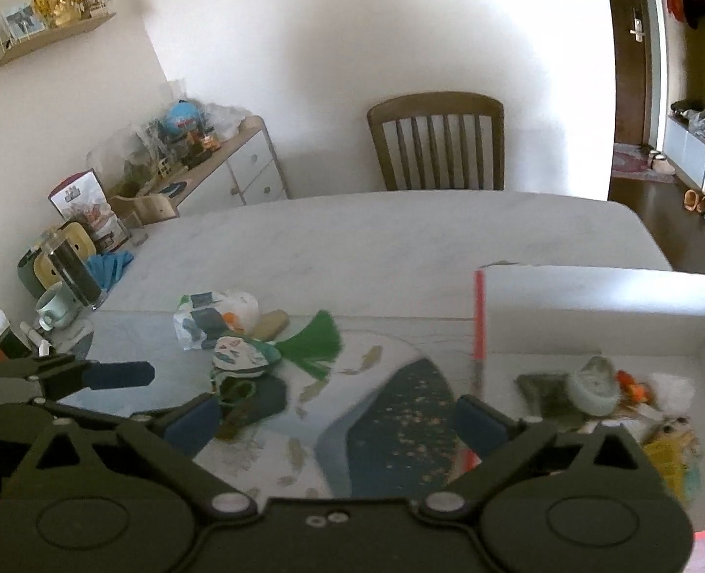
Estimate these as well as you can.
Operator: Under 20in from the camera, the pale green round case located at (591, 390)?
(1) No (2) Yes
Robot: (2)
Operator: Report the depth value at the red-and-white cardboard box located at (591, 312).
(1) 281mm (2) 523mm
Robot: (1)
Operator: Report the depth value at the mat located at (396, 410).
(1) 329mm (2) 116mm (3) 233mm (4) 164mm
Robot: (1)
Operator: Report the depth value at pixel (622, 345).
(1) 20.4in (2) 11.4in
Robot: (2)
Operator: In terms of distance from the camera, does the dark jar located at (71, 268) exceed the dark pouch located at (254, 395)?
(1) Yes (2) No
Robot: (1)
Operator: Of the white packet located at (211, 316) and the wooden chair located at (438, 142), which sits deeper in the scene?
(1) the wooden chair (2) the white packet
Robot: (1)
